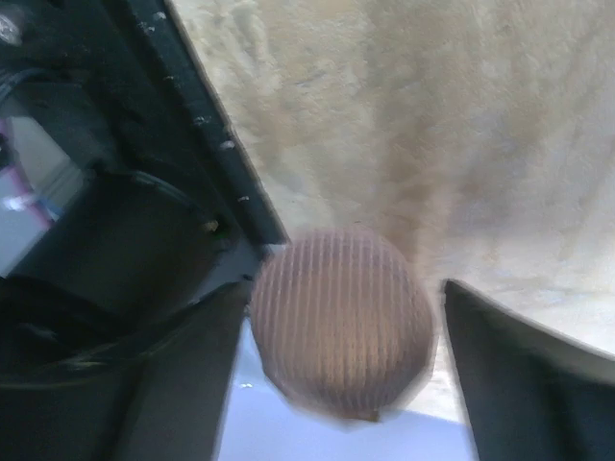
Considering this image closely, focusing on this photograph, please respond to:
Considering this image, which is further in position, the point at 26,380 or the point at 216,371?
the point at 216,371

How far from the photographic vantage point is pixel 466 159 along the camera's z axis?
13.0 centimetres

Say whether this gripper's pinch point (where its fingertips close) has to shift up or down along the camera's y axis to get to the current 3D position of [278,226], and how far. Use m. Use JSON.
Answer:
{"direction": "up", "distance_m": 0.030}

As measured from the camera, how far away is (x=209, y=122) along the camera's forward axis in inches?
6.13

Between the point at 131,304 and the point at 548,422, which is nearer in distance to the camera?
the point at 548,422

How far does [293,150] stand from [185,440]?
0.325 ft

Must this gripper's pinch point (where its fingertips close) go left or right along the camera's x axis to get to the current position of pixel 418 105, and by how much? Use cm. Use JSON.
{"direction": "right", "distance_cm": 2.2}

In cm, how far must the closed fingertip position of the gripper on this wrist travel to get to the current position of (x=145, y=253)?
7.4

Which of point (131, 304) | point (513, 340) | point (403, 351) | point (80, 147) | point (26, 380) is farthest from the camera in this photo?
point (80, 147)

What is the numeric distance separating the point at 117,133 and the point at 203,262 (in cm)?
6.1

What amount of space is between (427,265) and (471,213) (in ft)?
0.137

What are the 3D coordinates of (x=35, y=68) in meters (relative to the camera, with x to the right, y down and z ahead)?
(-0.095, -0.057, 0.154)

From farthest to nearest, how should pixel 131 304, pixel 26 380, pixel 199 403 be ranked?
pixel 131 304 → pixel 199 403 → pixel 26 380

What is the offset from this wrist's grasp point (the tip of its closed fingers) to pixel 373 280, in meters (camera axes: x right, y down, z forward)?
(0.011, -0.012, -0.014)

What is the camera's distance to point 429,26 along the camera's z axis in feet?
0.336

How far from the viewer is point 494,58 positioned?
0.102 metres

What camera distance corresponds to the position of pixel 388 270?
0.444ft

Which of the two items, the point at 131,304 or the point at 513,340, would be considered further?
the point at 131,304

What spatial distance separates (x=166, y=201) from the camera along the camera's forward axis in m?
0.169

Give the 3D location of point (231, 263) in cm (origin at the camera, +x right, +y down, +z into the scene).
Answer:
(-3.8, 1.7, 21.5)

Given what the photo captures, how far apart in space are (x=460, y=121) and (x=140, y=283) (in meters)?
0.122

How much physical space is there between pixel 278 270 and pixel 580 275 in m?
0.116

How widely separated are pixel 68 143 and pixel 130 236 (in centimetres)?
5.8

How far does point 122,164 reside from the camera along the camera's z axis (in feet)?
0.573

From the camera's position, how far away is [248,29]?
0.122m

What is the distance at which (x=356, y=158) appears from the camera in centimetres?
14.7

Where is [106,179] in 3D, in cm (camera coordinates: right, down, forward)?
(-8.0, -2.0, 17.3)
